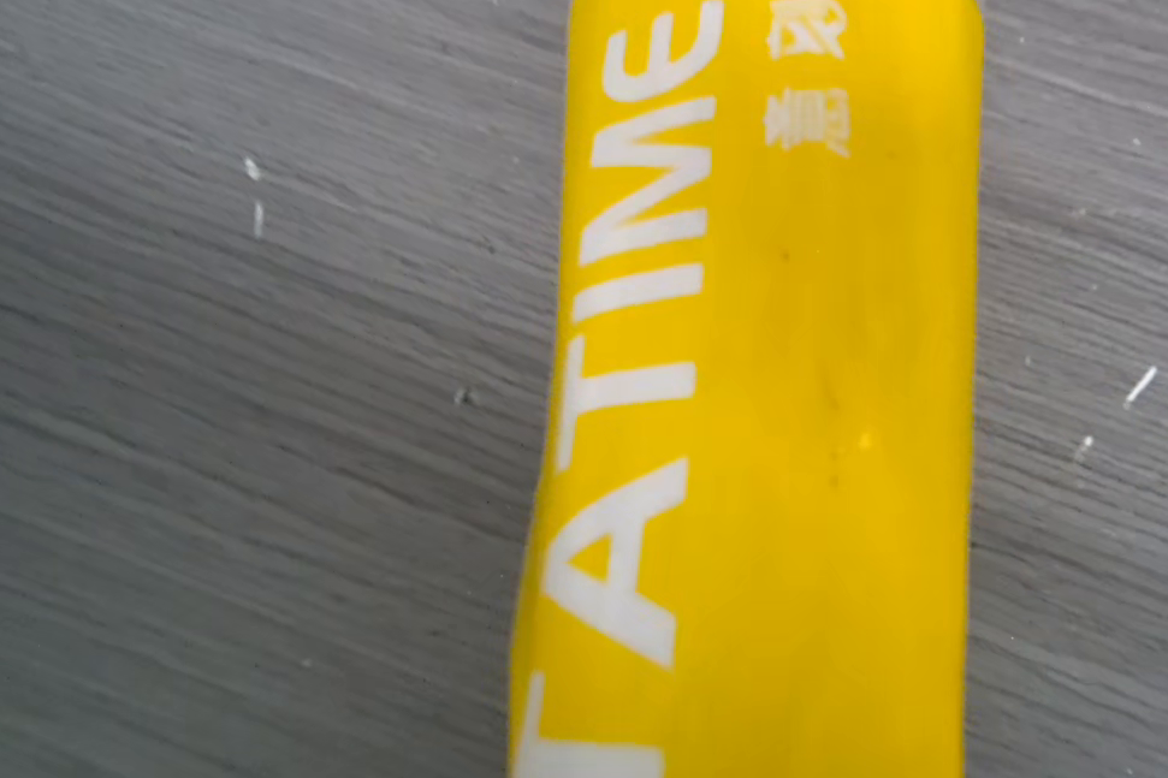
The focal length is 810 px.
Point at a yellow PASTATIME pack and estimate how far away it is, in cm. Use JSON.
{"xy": [798, 594], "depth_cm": 7.1}
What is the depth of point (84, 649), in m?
0.139
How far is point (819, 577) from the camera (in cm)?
7.2
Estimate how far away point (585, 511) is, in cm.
7.8
